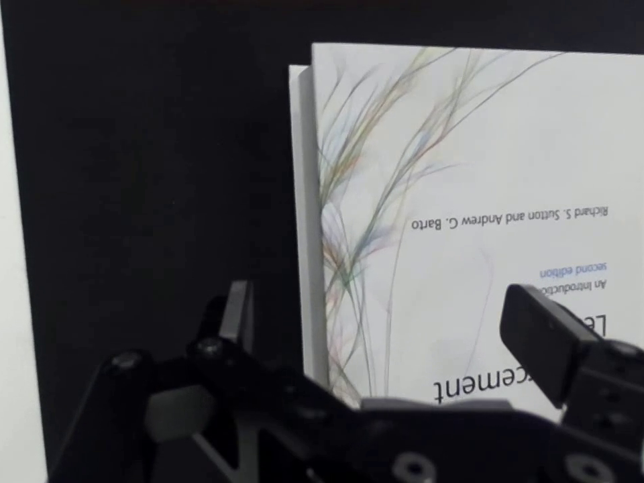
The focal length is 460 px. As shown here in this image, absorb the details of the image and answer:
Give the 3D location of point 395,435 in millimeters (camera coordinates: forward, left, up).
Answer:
(79, -12, -33)

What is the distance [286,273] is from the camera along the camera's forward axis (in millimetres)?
224

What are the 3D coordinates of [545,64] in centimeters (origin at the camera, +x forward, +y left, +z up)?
(21.7, -10.0, 8.0)

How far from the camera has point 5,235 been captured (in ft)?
0.59

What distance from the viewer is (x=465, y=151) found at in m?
0.21

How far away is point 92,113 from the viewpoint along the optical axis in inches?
7.35

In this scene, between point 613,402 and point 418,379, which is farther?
point 418,379

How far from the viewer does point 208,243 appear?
20.9 centimetres

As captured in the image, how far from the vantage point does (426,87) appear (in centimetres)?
19.7

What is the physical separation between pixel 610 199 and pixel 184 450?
0.791 ft

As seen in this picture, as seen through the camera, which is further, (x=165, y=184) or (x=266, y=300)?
(x=266, y=300)

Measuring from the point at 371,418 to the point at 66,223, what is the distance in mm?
161

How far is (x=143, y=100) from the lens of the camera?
0.634ft

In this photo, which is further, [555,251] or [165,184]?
[555,251]

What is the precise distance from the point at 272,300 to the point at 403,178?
85mm

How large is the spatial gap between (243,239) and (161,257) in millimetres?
39

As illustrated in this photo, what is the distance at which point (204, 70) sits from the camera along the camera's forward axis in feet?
0.66

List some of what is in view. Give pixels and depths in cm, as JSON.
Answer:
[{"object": "white book", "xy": [467, 168], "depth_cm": 20.7}]
